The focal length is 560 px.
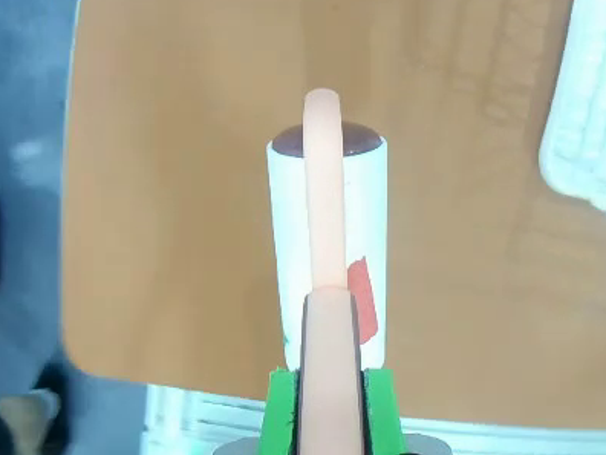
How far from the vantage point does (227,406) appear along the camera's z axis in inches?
23.28

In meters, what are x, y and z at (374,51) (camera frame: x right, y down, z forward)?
(0.051, -0.130, 0.392)

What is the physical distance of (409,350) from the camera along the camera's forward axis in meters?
0.476

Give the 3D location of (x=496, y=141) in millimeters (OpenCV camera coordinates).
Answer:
(151, -68, 415)

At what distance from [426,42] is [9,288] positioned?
4.417 feet

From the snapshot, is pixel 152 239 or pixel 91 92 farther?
pixel 152 239

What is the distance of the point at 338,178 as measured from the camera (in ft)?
0.524

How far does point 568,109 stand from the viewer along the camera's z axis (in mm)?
404

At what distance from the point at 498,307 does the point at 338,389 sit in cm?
37.6

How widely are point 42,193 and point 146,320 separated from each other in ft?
3.175

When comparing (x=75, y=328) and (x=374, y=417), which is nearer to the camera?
(x=374, y=417)

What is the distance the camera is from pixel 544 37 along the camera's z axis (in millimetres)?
386

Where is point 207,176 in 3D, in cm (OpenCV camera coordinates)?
(-7.4, -3.9, 42.2)

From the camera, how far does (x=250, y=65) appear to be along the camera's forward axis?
394mm

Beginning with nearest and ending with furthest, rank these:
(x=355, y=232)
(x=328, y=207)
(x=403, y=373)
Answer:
(x=328, y=207)
(x=355, y=232)
(x=403, y=373)

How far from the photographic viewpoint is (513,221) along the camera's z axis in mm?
437

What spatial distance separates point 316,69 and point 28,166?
1090 millimetres

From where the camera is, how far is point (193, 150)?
1.364ft

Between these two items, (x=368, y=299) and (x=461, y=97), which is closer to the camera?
(x=368, y=299)

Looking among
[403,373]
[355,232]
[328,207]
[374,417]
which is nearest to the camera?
[374,417]

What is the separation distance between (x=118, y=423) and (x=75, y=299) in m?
1.230

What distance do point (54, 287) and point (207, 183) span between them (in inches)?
44.02

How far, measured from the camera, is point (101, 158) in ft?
1.363
